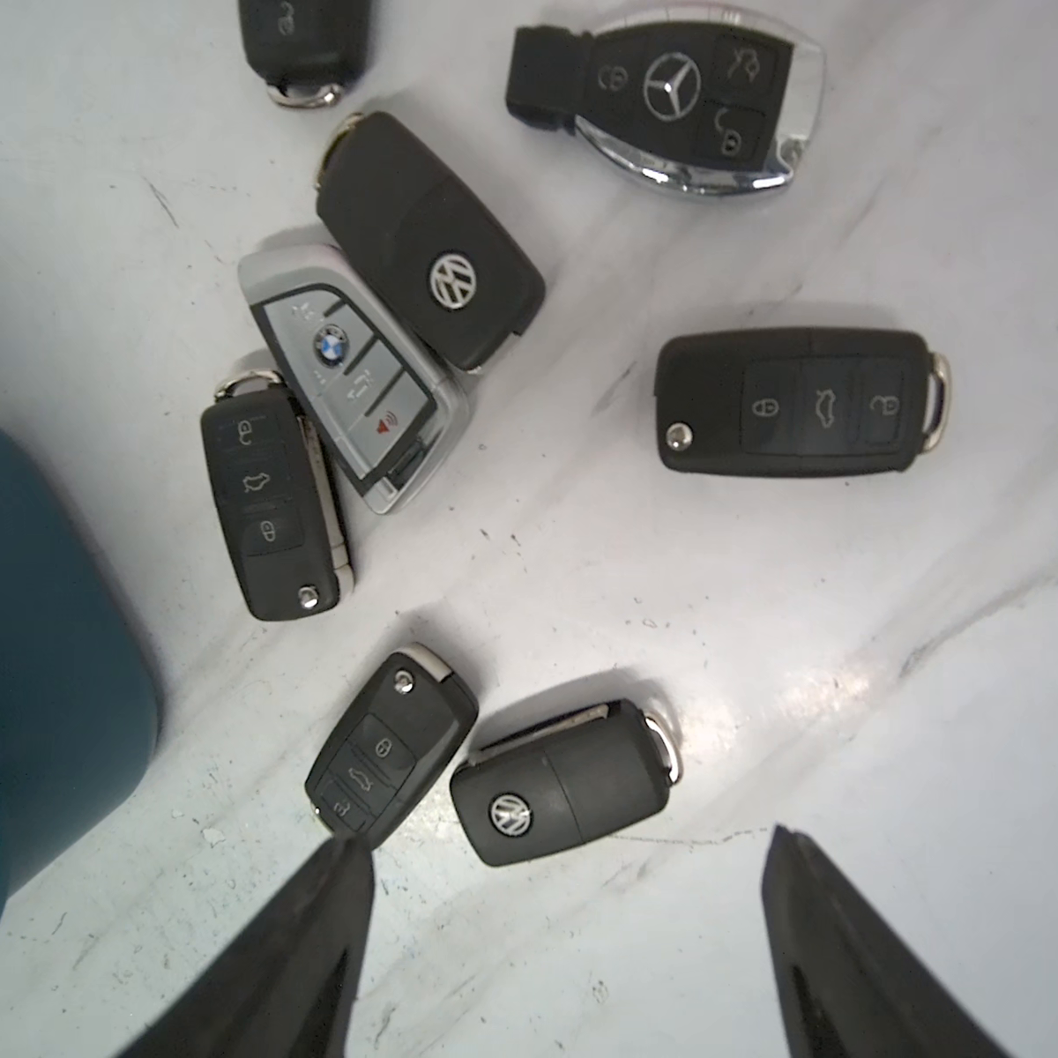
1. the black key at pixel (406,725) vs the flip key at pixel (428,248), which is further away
black key
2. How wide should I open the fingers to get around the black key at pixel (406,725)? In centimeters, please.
3.3
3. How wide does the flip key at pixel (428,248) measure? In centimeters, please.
3.4
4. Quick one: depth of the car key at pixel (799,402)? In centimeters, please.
14.2
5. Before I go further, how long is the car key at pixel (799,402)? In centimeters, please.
7.3
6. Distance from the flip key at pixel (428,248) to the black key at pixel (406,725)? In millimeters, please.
123
